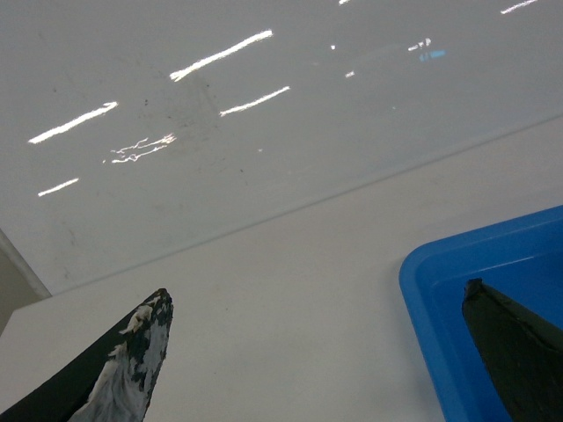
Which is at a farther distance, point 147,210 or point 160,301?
point 147,210

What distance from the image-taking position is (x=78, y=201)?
0.452 metres

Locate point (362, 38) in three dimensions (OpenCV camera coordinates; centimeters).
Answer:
(7.8, -19.0, 37.2)

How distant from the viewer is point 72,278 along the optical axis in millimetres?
497

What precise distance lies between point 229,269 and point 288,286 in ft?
0.278

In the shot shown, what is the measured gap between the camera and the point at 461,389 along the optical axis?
0.234 meters

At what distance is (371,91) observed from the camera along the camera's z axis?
39.3cm

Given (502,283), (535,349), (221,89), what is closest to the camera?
(535,349)

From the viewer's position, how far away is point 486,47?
372mm

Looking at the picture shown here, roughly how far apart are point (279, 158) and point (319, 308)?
18.5 cm

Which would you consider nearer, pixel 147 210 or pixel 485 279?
pixel 485 279

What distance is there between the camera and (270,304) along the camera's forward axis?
364 millimetres

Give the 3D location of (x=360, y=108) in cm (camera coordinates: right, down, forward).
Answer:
(8.1, -12.5, 40.1)

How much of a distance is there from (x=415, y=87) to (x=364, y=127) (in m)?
0.069

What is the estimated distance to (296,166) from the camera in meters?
0.430

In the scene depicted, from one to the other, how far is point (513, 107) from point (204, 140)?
353 mm

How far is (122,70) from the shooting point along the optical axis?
390 mm

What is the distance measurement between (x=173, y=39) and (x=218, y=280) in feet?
0.880

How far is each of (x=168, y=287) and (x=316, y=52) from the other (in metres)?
0.321

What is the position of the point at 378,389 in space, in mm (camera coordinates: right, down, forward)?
(69, 130, 270)

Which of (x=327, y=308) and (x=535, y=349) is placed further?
(x=327, y=308)

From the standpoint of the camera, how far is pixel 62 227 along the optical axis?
466mm

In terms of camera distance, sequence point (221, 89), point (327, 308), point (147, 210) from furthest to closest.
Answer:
point (147, 210) > point (221, 89) > point (327, 308)
